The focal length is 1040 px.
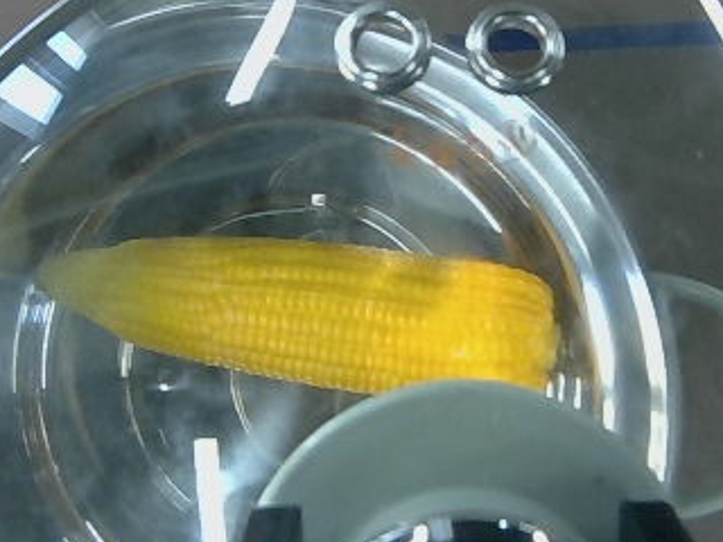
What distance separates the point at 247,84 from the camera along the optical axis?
24.1cm

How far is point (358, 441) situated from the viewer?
0.156m

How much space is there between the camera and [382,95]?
0.267 meters

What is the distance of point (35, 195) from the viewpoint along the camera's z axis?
8.82 inches

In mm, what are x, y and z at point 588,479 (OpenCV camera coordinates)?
(33, 30, 153)

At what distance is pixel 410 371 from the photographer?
0.307m

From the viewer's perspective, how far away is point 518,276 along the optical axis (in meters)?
0.310

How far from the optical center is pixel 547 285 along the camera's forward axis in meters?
0.311

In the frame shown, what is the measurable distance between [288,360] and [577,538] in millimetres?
165

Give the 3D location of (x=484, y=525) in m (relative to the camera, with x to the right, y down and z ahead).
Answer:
(0.016, 0.033, 0.139)

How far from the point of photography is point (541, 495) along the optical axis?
0.150 meters

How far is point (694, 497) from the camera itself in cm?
32.2

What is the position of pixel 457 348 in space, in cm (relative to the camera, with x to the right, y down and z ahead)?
(2.8, 2.2, 30.7)
